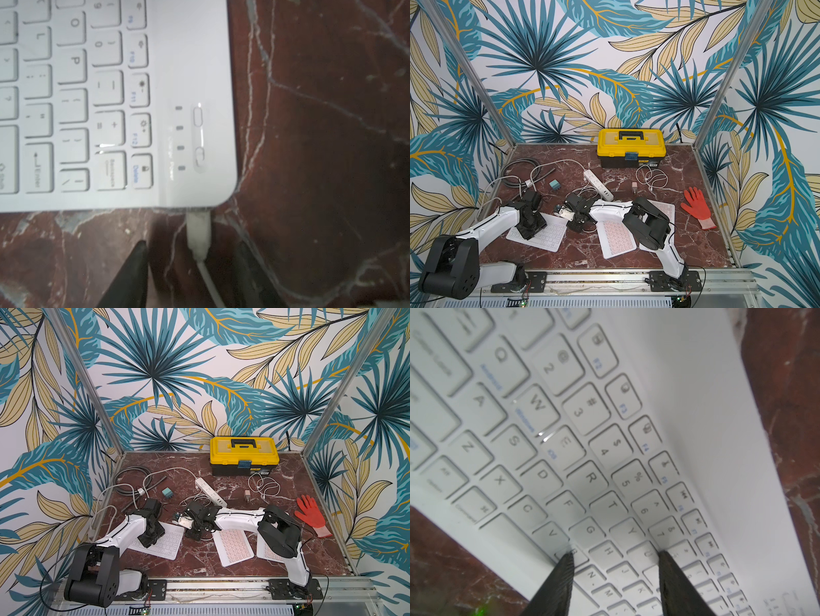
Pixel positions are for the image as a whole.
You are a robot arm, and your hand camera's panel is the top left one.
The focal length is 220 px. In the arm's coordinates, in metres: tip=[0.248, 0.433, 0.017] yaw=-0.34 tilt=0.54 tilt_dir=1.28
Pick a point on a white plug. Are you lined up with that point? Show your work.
White plug: at (198, 228)
Where the gripper would land: (190, 249)
Offset right in the image ≈ 0.003 m
Offset up in the image ≈ 0.009 m
Image right, in the arm's axes = (cos(yaw), sin(yaw)) = (cos(-0.34), sin(-0.34)) = (0.943, -0.333)
Image up, in the arm's axes = (-sin(yaw), cos(yaw)) = (0.333, 0.943)
Move = offset right × image right + offset up × image up = 0.003 × (0.943, -0.333) + 0.009 × (0.333, 0.943) = (0.006, 0.007) m
Goal = tip + move = (0.248, 0.433) + (0.006, 0.007) = (0.254, 0.440) m
Distance to move = √(0.006² + 0.007²) = 0.009 m
Lined up (within 0.02 m)? 0.009 < 0.02, so yes
